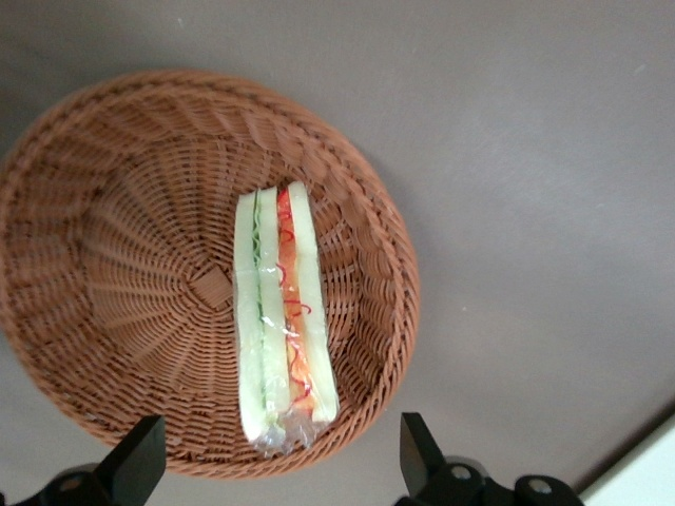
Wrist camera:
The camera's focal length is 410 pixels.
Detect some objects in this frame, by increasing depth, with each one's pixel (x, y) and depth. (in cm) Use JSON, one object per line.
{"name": "wrapped sandwich", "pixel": [288, 390], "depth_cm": 20.8}
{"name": "brown wicker basket", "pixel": [117, 203], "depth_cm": 29.3}

